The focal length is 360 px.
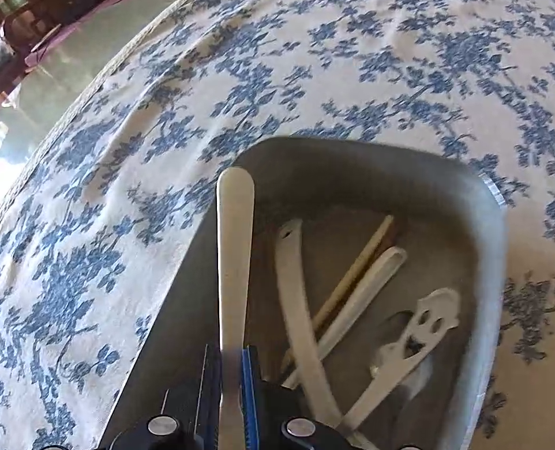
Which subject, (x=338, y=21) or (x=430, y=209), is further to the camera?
(x=338, y=21)

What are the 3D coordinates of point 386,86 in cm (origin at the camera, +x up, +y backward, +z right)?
(10.9, -25.3, 8.6)

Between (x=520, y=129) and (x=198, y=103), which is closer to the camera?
(x=520, y=129)

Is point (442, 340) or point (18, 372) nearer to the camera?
point (442, 340)

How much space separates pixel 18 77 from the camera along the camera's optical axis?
4.074ft

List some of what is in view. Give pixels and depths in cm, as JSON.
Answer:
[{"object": "cream spoon", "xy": [234, 250], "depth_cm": 13.4}, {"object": "metal tray", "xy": [484, 250], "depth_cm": 14.0}]

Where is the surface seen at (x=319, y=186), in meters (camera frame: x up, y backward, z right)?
(0.020, -0.187, 0.022)

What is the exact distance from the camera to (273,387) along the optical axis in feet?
0.309

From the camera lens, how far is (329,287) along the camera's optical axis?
17.7 centimetres

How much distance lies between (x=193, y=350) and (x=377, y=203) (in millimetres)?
118

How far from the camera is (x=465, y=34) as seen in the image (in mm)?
275

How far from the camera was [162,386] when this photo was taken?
13.3cm

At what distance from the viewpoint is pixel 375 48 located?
28.2cm

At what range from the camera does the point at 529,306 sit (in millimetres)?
145

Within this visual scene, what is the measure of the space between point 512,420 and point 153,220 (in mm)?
246

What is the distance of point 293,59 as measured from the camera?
29.5 centimetres

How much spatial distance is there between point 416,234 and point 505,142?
10.5cm

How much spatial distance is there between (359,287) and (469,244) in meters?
0.061
